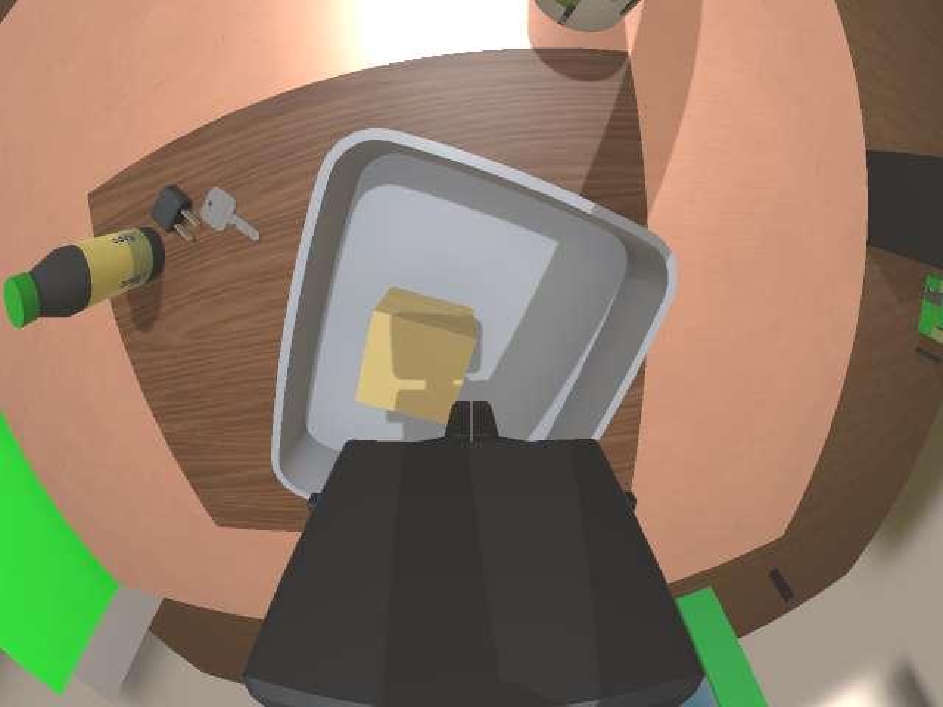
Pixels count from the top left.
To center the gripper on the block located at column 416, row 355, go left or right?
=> left
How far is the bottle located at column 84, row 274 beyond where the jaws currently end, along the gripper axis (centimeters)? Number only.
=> 2.3
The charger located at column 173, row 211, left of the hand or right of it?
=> left
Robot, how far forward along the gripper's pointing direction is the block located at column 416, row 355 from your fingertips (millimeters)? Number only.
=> 59
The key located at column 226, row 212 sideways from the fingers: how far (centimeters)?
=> left: 16.9
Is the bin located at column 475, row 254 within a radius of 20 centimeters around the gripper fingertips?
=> yes
